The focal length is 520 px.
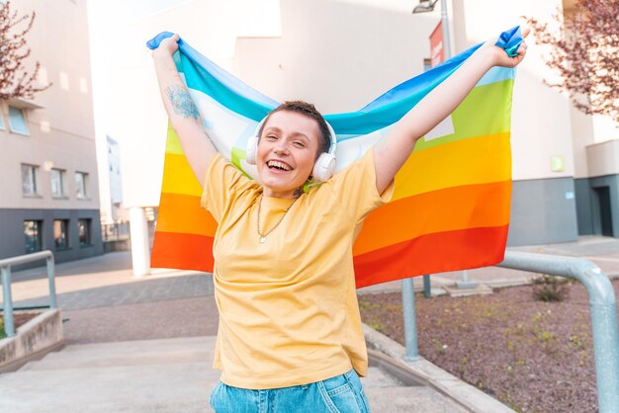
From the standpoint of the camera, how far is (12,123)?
2194cm

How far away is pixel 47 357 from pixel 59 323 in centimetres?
81

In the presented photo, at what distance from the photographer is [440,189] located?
2549mm

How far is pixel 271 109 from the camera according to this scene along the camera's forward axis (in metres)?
2.57

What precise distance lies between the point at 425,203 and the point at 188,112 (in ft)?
4.00

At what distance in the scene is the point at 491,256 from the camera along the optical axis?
95.9 inches

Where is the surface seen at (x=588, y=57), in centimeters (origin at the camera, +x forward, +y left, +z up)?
(595, -320, 171)

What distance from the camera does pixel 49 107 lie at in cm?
2459

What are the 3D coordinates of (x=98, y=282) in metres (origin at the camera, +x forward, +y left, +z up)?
(15.33, 6.23, -2.23)

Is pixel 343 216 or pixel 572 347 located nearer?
pixel 343 216

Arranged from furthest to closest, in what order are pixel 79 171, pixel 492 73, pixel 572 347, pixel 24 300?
pixel 79 171, pixel 24 300, pixel 572 347, pixel 492 73

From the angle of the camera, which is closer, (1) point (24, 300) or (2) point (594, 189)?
(1) point (24, 300)

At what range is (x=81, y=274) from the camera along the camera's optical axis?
18500 mm

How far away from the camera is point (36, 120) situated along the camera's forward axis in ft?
76.8

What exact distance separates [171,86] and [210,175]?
1.85 ft

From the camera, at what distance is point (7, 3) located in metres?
6.34

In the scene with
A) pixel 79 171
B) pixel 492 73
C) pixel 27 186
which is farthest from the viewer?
pixel 79 171

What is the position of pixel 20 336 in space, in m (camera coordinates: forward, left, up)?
(5.47, 3.05, -1.37)

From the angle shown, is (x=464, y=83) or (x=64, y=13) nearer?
(x=464, y=83)

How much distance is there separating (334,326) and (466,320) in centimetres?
451

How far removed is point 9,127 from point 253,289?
76.8ft

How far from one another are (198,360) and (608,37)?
543 centimetres

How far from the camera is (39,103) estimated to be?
23328mm
